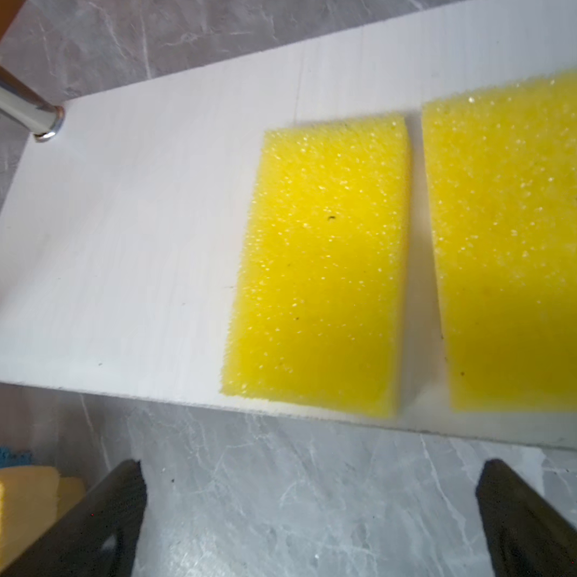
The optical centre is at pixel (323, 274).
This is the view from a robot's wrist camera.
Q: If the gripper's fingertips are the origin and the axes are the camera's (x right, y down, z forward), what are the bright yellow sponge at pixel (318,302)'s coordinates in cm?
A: 0.2, -3.9, 4.7
